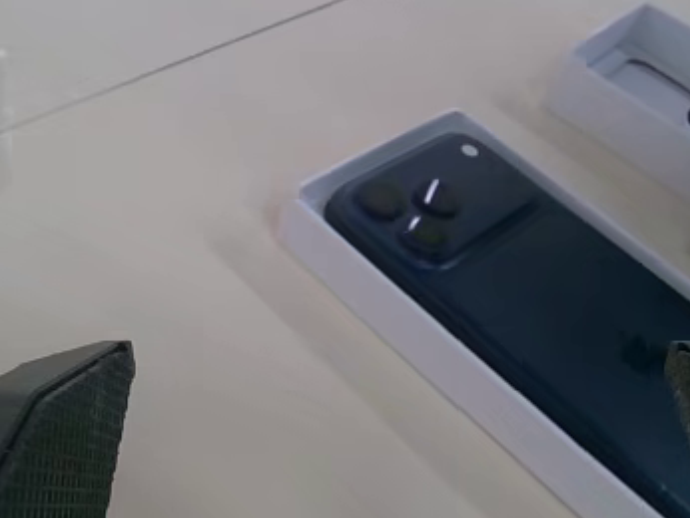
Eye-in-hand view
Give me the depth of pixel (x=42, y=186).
23.5 cm.
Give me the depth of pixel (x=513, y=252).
24.5 cm.
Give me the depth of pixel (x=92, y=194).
23.7 cm.
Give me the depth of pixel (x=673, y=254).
29.3 cm.
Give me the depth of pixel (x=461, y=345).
21.5 cm.
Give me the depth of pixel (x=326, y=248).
23.3 cm.
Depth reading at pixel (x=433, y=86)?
32.6 cm.
